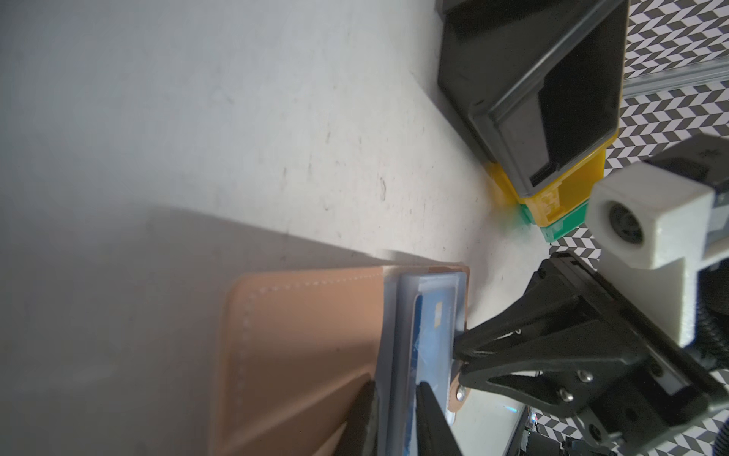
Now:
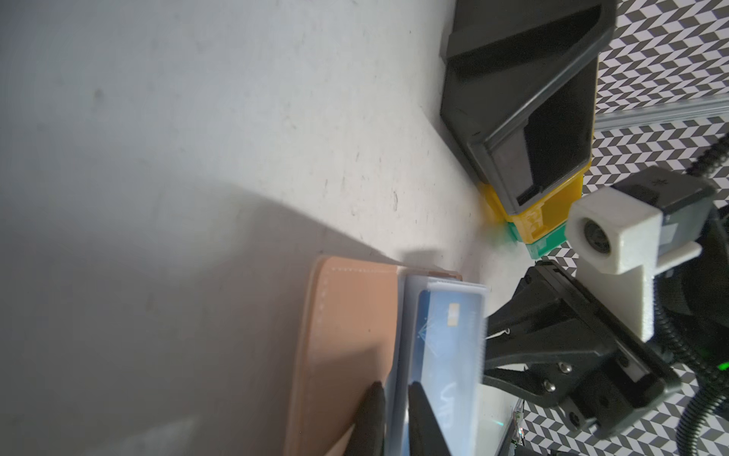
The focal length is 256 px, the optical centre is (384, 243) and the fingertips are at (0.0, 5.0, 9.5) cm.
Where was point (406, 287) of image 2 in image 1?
[399, 289]
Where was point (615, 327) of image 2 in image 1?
[646, 330]
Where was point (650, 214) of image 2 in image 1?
[697, 194]
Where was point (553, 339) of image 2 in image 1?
[570, 344]
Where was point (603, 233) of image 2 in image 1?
[634, 220]
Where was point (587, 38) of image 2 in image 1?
out of view
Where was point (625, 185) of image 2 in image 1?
[664, 159]
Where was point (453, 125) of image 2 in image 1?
[453, 94]
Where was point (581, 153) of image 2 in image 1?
[606, 122]
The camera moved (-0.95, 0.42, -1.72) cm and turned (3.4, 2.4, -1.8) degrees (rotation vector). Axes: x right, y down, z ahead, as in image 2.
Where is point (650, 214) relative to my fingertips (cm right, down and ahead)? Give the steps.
In image 1: (697, 194)
Lens distortion: small
With the camera's turn undone = (697, 194) rotated by (-3.4, -2.4, 1.8) degrees = (670, 221)
Disparity in x = 670 - 650 = 20 px
Pixels from centre = 670 - 384 = 286 px
Depth = (focal length * move right - pixels from centre * move ahead) / disparity = (256 * (-0.95) - 286 * (-1.72)) / 20 = (-243.2 - (-491.92)) / 20 = 248.72 / 20 = 12.4 cm
Right of the camera = (x - centre x) * depth / focal length = (650 - 384) * 12.4 / 256 = 12.9 cm
Down from the camera = (y - centre y) * depth / focal length = (214 - 243) * 12.4 / 256 = -1.4 cm
Offset = (right, down, depth) - fingertips = (12.9, -1.4, 12.4) - (0.0, 5.0, 9.5) = (12.9, -6.4, 2.9) cm
Between the fingers? no
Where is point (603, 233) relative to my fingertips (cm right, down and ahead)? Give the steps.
In image 1: (634, 220)
Lens distortion: small
With the camera's turn undone = (634, 220) rotated by (-3.4, -2.4, 1.8) degrees = (614, 243)
Disparity in x = 614 - 603 = 11 px
Pixels from centre = 614 - 384 = 230 px
Depth = (focal length * move right - pixels from centre * move ahead) / disparity = (256 * (-0.95) - 230 * (-1.72)) / 11 = (-243.2 - (-395.6)) / 11 = 152.4 / 11 = 13.9 cm
Right of the camera = (x - centre x) * depth / focal length = (603 - 384) * 13.9 / 256 = 11.9 cm
Down from the camera = (y - centre y) * depth / focal length = (233 - 243) * 13.9 / 256 = -0.5 cm
Offset = (right, down, depth) - fingertips = (11.9, -0.5, 13.9) - (0.0, 5.0, 9.5) = (11.9, -5.5, 4.4) cm
Between the fingers? no
